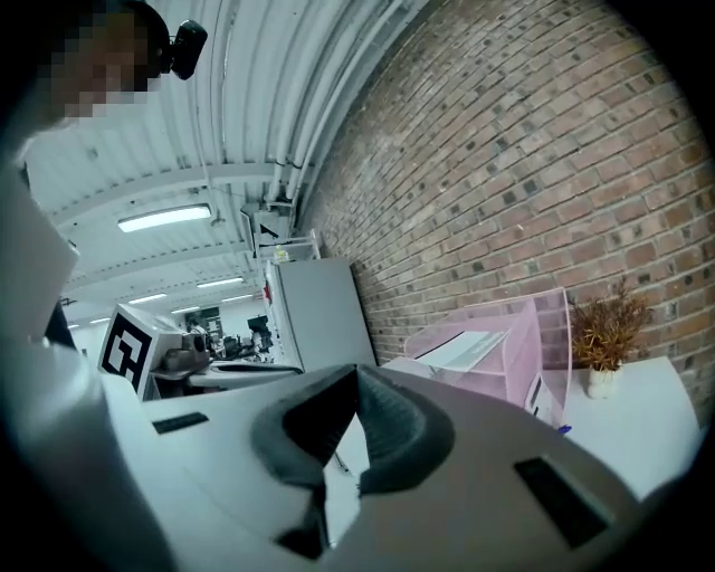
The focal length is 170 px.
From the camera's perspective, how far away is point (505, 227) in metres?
0.421

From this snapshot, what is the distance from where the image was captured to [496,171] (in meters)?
0.391

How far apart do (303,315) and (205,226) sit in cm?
265.8

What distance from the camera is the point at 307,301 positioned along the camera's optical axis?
3.205 feet

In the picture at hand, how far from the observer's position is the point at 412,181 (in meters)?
0.678

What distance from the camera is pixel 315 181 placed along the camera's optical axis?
159.5cm

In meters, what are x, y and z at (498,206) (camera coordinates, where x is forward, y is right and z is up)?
(0.422, 0.455, 0.258)

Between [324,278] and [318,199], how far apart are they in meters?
1.012

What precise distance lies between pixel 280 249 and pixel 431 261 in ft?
3.198

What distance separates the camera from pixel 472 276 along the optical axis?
556 millimetres

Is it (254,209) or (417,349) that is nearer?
(417,349)

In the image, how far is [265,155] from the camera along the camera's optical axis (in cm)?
139.6

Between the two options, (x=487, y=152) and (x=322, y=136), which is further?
(x=322, y=136)

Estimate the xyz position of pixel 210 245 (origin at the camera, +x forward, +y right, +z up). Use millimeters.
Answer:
(2550, -2798, 770)

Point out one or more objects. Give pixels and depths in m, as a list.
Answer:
- notebook [470, 346]: 0.307 m

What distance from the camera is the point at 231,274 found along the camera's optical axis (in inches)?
130.72

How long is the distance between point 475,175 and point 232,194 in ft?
8.326

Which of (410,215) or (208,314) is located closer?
(410,215)
